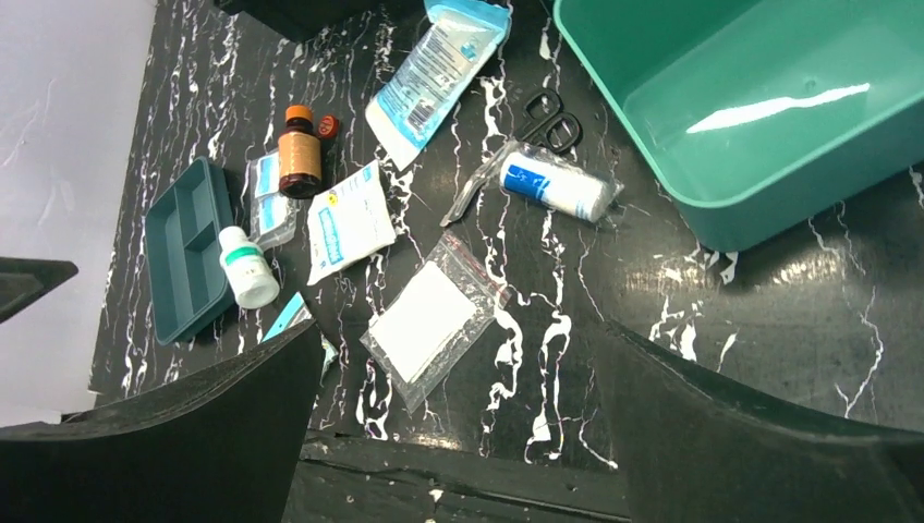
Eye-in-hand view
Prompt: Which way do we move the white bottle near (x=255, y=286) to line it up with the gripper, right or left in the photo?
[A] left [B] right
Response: [B] right

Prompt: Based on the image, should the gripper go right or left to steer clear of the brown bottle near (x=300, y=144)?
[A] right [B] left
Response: [A] right

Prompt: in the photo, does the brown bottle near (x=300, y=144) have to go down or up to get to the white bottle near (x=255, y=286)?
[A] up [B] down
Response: [B] down

